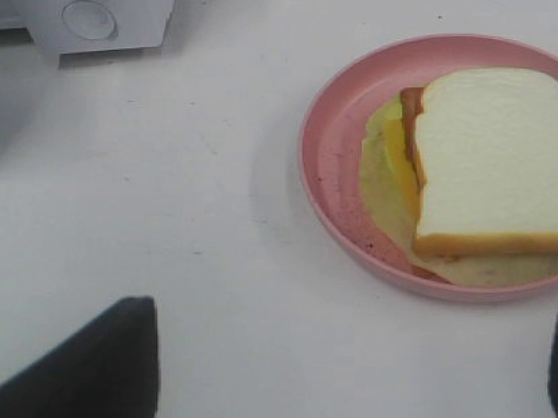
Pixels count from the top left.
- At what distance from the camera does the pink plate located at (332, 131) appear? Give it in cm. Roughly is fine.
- Looks like 46 centimeters.
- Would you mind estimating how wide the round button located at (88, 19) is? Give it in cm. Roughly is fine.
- I'd estimate 4 centimeters.
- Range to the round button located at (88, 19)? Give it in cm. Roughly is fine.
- Around 49 centimeters.
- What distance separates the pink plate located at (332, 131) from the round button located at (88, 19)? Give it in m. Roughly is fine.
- About 0.20 meters.
